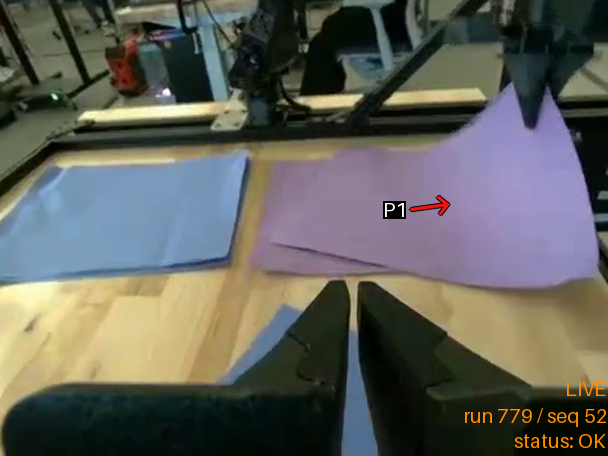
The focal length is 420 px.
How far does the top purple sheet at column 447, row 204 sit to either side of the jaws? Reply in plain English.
That's 14.9 centimeters to the right.

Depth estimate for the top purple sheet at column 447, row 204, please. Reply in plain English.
Depth: 48.0 centimeters.

